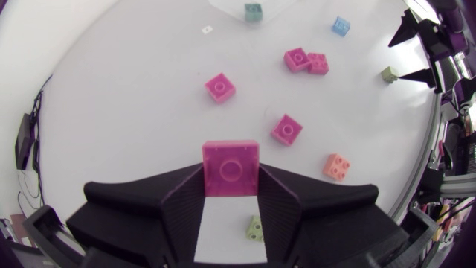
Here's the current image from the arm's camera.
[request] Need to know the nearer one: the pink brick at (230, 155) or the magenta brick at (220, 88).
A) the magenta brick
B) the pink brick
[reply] B
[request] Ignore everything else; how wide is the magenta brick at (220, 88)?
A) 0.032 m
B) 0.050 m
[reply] A
